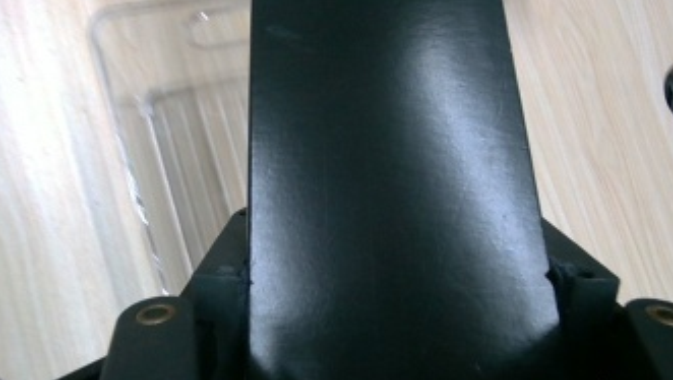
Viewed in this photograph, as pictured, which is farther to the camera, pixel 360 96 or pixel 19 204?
pixel 19 204

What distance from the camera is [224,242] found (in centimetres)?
8.8

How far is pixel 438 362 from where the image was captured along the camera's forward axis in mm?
71

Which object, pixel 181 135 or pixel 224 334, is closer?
pixel 224 334

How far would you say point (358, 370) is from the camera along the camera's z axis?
2.76 inches

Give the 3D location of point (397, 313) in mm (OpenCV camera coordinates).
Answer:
(10, 21, 73)

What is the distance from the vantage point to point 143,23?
0.250m

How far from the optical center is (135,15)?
25.0 cm

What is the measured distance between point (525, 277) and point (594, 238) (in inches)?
9.76

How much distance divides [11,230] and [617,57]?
1.280ft

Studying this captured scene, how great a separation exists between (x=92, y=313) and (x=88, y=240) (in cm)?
3.7

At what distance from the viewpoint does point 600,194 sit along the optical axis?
0.290 meters

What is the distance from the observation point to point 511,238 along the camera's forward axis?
7.8cm

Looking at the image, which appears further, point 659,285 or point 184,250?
point 659,285

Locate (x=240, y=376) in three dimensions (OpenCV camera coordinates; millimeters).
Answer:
(-17, 33, 76)

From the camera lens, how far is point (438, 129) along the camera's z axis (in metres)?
0.085

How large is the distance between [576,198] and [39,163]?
0.315 metres

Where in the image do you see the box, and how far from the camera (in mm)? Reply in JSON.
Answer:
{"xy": [391, 167], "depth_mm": 82}
